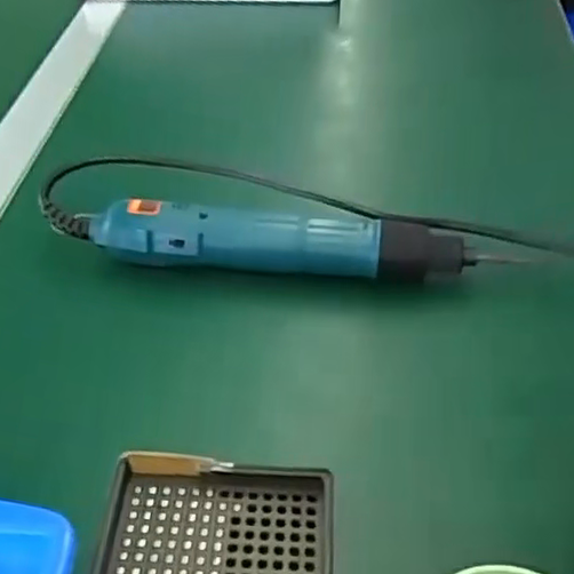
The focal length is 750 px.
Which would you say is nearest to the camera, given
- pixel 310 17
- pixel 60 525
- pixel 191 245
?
pixel 60 525

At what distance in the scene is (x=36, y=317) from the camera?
0.44 m

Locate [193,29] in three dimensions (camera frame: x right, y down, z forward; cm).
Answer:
(-8.6, -23.7, 70.1)

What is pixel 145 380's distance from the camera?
0.43m

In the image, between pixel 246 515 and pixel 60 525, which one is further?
pixel 246 515

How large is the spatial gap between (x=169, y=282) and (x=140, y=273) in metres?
0.02

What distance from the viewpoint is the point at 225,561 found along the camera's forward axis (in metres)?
0.29

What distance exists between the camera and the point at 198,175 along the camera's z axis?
451 millimetres

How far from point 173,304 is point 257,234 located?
2.50 inches

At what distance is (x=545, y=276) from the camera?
409 millimetres

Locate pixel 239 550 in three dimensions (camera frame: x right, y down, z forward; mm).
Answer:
(-19, 104, 292)

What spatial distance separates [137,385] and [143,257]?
0.248ft

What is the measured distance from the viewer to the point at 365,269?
1.362 ft

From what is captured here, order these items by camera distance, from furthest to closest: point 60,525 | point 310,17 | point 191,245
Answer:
point 310,17, point 191,245, point 60,525

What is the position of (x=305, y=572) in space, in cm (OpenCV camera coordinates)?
(0.7, 11.0, 28.5)

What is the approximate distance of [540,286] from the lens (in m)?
0.41

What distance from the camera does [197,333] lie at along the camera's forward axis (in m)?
0.42

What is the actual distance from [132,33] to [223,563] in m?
0.54

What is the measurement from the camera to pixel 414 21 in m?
0.73

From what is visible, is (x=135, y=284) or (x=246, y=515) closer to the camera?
(x=246, y=515)

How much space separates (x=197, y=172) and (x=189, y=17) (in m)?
0.32

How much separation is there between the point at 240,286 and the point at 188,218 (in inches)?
1.87
